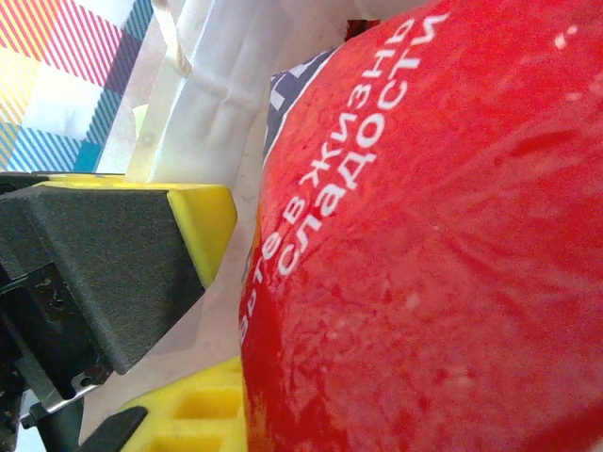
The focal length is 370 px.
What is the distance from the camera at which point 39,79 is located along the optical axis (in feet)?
1.564

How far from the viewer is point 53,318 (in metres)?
0.106

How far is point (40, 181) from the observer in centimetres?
13.3

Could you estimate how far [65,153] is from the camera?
0.553 m

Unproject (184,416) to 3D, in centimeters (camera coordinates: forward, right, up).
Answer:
(6.4, -2.0, -3.3)

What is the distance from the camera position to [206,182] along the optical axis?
0.496 feet

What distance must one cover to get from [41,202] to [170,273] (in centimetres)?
4.0

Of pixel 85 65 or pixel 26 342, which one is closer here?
pixel 26 342

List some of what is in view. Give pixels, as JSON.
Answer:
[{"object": "red chip bag", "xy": [424, 236]}]

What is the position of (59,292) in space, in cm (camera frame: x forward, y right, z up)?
(10.4, -6.7, -1.9)

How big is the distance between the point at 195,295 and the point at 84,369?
0.040 metres

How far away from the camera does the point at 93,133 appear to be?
1.885ft

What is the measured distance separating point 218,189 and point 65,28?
19.55 inches

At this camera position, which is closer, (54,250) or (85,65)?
(54,250)

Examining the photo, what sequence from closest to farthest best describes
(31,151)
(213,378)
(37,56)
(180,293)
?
(213,378), (180,293), (37,56), (31,151)

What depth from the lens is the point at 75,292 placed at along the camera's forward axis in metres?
0.102

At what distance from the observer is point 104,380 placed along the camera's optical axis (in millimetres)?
116

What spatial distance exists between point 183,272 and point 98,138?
0.566 m
